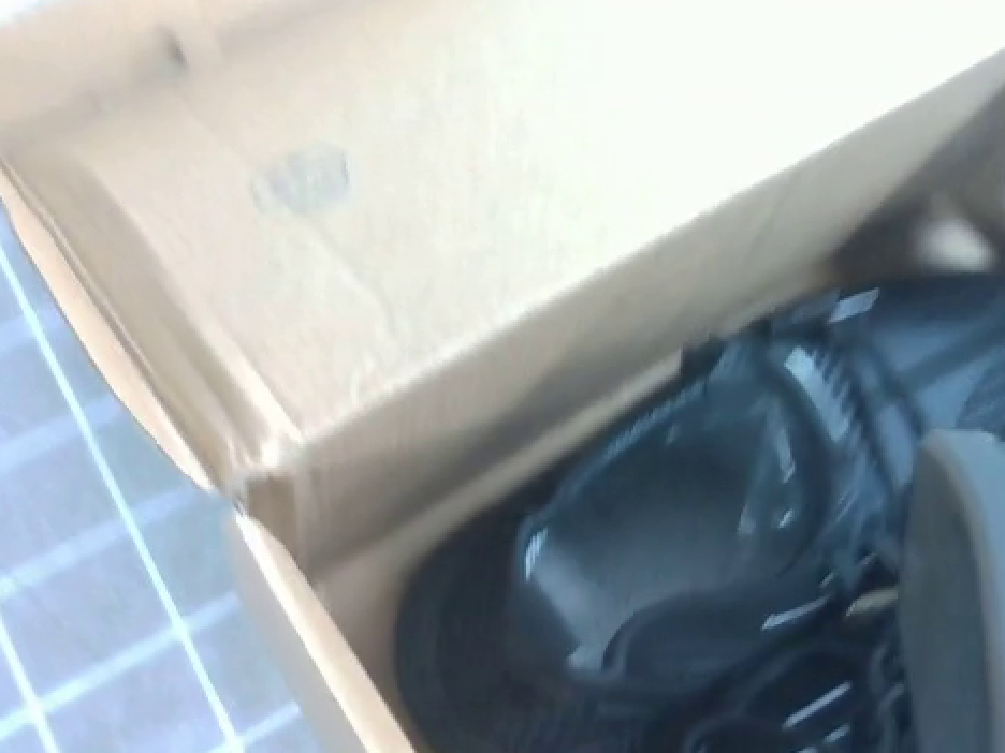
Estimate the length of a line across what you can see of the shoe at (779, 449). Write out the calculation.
Real size ≈ 7.2 cm
Endpoints: (716, 366), (867, 564)
Size in pixels = √((867 − 716)² + (564 − 366)²) = 249 px
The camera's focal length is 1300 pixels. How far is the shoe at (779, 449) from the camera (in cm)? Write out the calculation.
Distance = focal length × real size ÷ size in pixels = 1300 × 7.2 ÷ 249 = 37.6 cm
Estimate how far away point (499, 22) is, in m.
0.42
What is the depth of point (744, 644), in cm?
36.6
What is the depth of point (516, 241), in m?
0.34
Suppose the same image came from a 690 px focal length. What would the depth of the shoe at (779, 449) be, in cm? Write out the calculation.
Distance = focal length × real size ÷ size in pixels = 690 × 7.2 ÷ 249 = 20.0 cm
